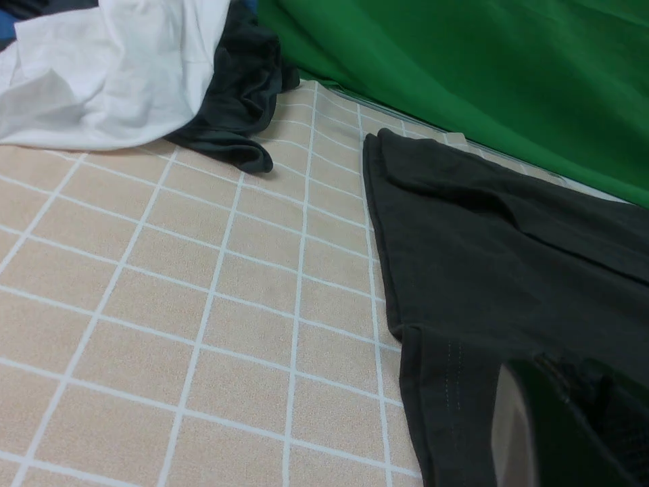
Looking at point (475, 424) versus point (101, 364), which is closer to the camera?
point (101, 364)

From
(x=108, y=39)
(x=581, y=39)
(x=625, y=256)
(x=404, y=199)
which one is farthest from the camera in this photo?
(x=581, y=39)

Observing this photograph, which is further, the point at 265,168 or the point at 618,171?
the point at 618,171

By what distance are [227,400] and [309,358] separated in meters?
0.05

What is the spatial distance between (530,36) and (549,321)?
0.34 metres

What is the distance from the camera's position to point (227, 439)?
252mm

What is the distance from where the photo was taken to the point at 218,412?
0.26 m

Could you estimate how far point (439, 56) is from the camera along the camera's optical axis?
63.5 cm

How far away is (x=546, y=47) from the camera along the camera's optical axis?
627mm

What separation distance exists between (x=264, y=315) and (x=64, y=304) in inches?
3.85

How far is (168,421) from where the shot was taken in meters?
0.25

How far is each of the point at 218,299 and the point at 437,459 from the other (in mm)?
133

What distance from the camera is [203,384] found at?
10.62 inches

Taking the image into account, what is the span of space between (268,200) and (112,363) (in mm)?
179

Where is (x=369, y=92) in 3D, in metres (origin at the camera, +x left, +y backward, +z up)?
(-0.047, -0.645, 0.159)

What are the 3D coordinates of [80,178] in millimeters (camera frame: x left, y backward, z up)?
(142, -355, 38)

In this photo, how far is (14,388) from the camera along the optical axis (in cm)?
23.5

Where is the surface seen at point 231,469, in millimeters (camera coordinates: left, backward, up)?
(37, -242, -90)

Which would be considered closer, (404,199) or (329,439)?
(329,439)

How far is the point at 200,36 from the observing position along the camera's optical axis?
1.518 feet

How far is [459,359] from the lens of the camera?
1.066ft

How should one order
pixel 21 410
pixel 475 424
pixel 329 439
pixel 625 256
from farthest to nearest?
pixel 625 256, pixel 475 424, pixel 329 439, pixel 21 410
